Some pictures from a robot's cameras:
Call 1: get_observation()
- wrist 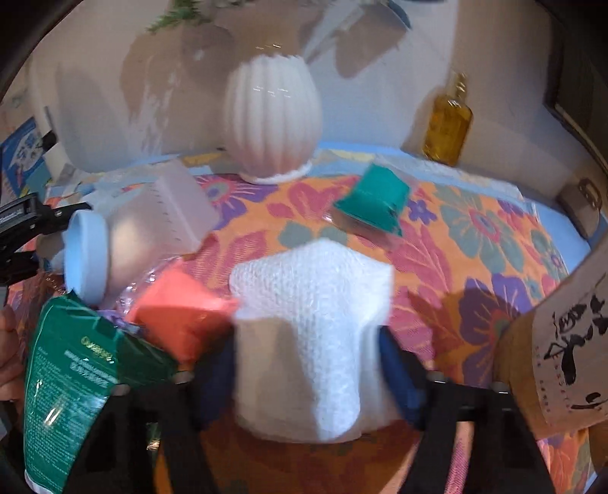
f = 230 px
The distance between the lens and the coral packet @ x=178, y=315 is 10 centimeters.
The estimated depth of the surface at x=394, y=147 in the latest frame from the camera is 28 centimeters.
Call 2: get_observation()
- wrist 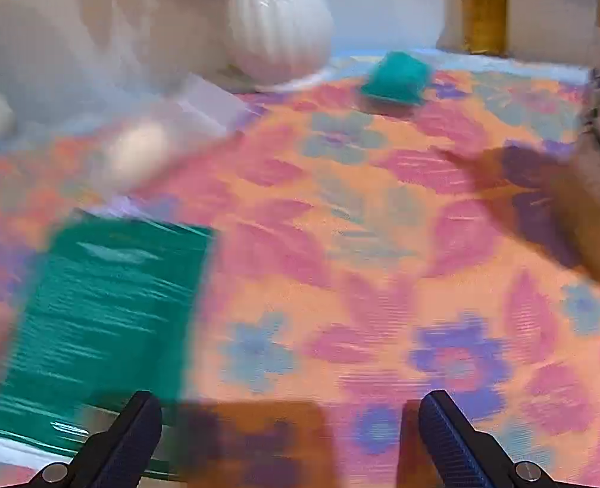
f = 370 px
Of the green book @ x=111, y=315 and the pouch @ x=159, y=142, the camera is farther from the pouch.
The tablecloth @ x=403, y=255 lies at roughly 16 centimeters from the camera.
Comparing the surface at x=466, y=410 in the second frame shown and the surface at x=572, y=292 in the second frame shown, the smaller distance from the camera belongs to the surface at x=466, y=410 in the second frame shown.
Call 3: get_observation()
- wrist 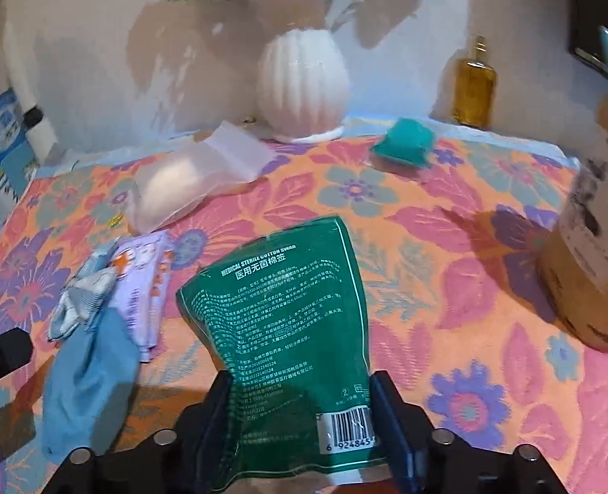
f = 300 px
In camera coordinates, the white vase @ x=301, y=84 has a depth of 24 centimeters.
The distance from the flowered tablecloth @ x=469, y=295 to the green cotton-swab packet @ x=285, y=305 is 10 centimeters.
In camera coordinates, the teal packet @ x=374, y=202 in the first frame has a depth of 15 centimeters.
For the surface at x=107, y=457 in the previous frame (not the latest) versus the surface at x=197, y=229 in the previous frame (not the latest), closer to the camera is the surface at x=107, y=457 in the previous frame (not the latest).
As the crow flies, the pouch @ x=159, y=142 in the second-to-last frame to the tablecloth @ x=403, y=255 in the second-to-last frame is 17 centimeters.
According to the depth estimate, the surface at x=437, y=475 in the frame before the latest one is 10 centimeters from the camera.
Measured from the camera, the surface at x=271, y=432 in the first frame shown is 9 centimeters away.
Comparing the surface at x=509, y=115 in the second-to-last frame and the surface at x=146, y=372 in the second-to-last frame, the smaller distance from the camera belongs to the surface at x=146, y=372 in the second-to-last frame.
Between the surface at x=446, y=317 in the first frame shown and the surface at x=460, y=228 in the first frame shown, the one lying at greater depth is the surface at x=460, y=228 in the first frame shown.
